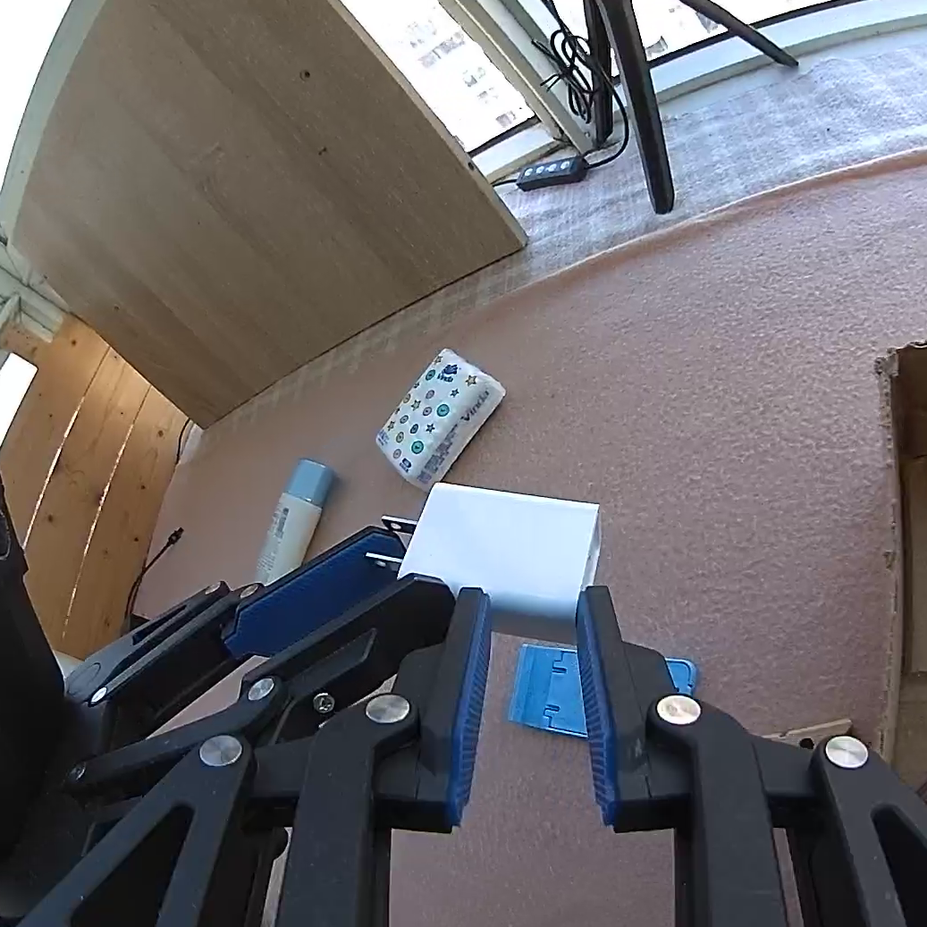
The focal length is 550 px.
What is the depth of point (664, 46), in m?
0.365
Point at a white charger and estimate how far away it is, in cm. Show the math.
Pixel: (526, 549)
Endpoints: (406, 548), (594, 575)
Size in pixels = sqrt((594 - 406)^2 + (575 - 548)^2) = 190 px
True size: about 4.6 cm
Distance = focal length * true size / size in pixels = 550 * 4.6 / 190 = 13.3 cm
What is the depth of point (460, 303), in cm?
40.8
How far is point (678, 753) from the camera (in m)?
0.070
